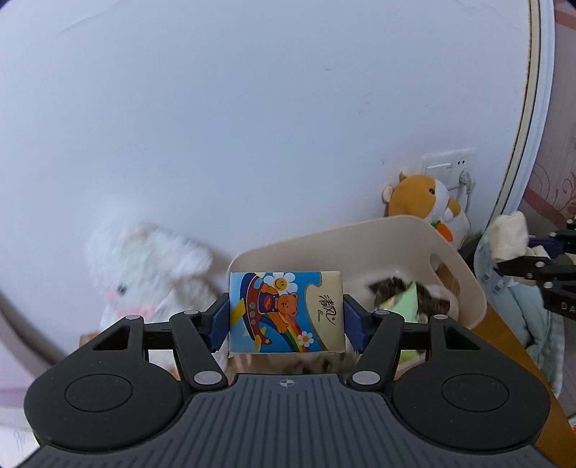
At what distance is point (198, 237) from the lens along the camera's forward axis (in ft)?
1.159

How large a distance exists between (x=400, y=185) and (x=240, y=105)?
269 mm

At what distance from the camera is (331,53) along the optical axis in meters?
0.256

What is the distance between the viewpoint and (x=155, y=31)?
182mm

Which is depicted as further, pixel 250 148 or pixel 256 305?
pixel 250 148

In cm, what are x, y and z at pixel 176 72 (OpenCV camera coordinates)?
(-11.3, -16.7, 21.8)

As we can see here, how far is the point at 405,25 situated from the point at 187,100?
0.296 meters

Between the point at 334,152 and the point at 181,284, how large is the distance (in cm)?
25.9

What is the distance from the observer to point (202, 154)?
0.286 m

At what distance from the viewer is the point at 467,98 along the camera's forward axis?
354 millimetres

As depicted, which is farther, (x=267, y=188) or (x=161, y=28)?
(x=267, y=188)

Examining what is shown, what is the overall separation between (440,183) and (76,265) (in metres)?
0.576

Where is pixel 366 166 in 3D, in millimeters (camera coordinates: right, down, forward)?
(116, -105, 375)

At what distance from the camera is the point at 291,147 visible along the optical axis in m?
0.320

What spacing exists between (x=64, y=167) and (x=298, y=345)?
310mm

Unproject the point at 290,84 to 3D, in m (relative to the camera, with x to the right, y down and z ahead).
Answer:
(0.003, -0.172, 0.267)

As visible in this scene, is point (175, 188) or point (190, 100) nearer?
point (190, 100)

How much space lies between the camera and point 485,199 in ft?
1.852

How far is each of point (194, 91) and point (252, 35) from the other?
86 mm

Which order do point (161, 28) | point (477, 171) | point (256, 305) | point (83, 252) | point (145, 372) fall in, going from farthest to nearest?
1. point (477, 171)
2. point (83, 252)
3. point (161, 28)
4. point (256, 305)
5. point (145, 372)

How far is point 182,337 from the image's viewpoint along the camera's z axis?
8.0 centimetres

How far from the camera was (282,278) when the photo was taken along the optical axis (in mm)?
131

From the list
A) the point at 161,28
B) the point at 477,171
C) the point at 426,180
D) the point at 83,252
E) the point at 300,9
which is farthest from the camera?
the point at 477,171
